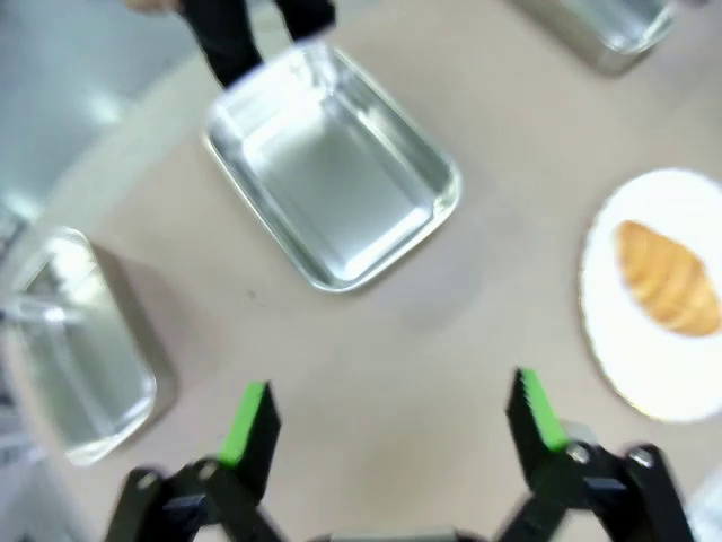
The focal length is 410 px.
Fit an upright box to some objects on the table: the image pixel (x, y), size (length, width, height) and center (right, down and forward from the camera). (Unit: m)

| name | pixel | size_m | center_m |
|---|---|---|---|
| silver metal tray | [98, 372] | [0.189, 0.139, 0.052] | [-0.249, 0.066, 0.308] |
| silver metal tray | [344, 182] | [0.183, 0.132, 0.053] | [-0.028, -0.084, 0.310] |

